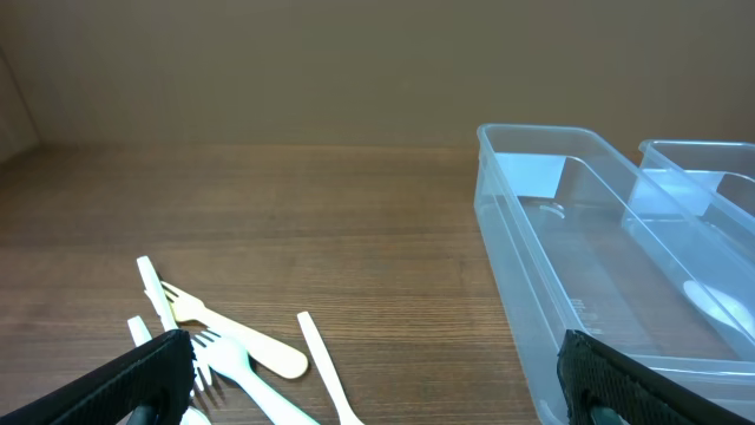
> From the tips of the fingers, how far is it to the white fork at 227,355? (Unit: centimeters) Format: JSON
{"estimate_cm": 21.2}
